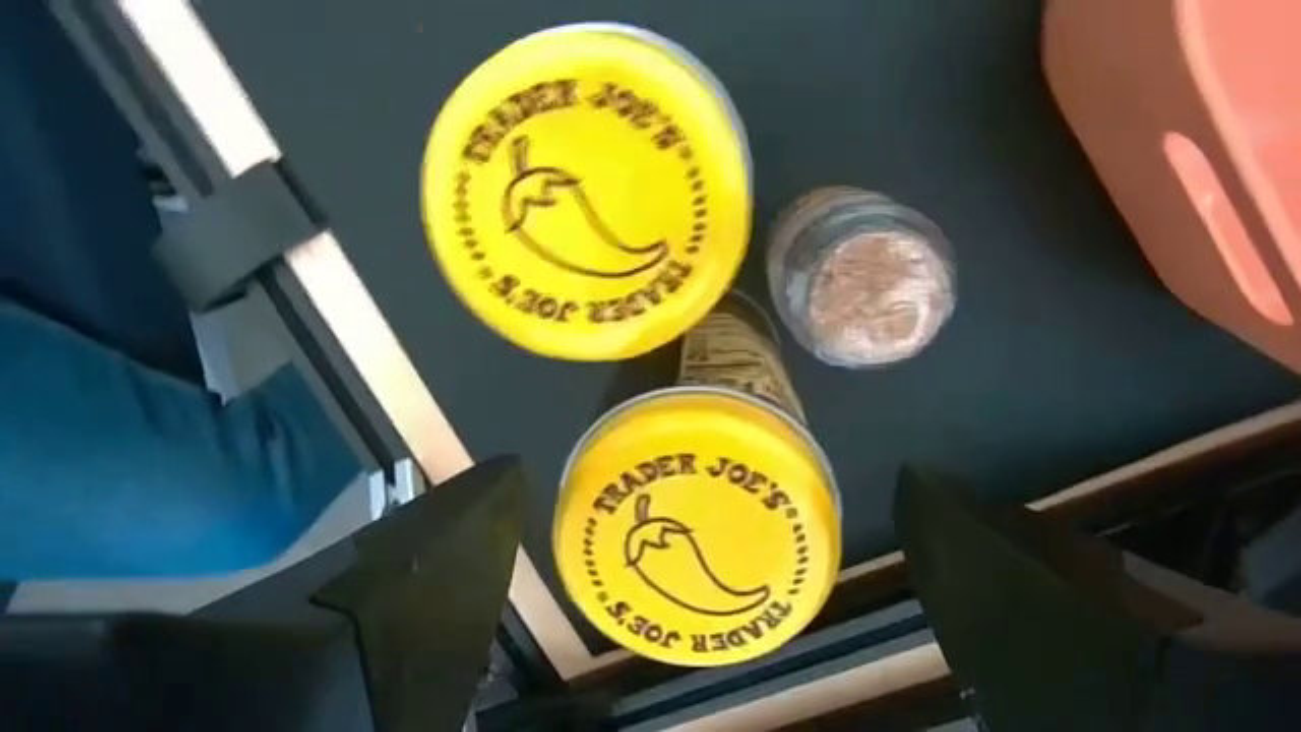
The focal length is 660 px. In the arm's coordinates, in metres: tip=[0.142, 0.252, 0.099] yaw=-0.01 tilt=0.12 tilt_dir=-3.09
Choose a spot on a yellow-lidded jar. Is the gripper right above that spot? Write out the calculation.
Yellow-lidded jar: at (698, 527)
Where the gripper would land: (716, 481)
Gap right in the image ≈ -0.003 m
Gap up in the image ≈ -0.006 m
Image right, in the arm's axes = (cos(yaw), sin(yaw)) = (cos(-0.01), sin(-0.01)) = (1.000, -0.010)
Image up, in the arm's axes = (-sin(yaw), cos(yaw)) = (0.010, 1.000)
Move = gap right * image right + gap up * image up = -0.003 * (1.000, -0.010) + (-0.006) * (0.010, 1.000) = (-0.003, -0.006) m
Goal = tip + move = (0.142, 0.252) + (-0.003, -0.006) = (0.139, 0.246) m
Distance to move = sqrt((-0.003)^2 + (-0.006)^2) = 0.007 m
Lined up (within 0.02 m)? 0.007 < 0.02, so yes
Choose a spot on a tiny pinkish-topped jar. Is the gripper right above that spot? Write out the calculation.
Tiny pinkish-topped jar: at (864, 275)
Where the gripper would land: (716, 481)
Gap right in the image ≈ 0.029 m
Gap up in the image ≈ 0.025 m
Image right, in the arm's axes = (cos(yaw), sin(yaw)) = (cos(-0.01), sin(-0.01)) = (1.000, -0.010)
Image up, in the arm's axes = (-sin(yaw), cos(yaw)) = (0.010, 1.000)
Move = gap right * image right + gap up * image up = 0.029 * (1.000, -0.010) + 0.025 * (0.010, 1.000) = (0.029, 0.025) m
Goal = tip + move = (0.142, 0.252) + (0.029, 0.025) = (0.171, 0.277) m
Distance to move = sqrt(0.029^2 + 0.025^2) = 0.038 m
Lined up (within 0.02 m)? 0.038 >= 0.02, so no
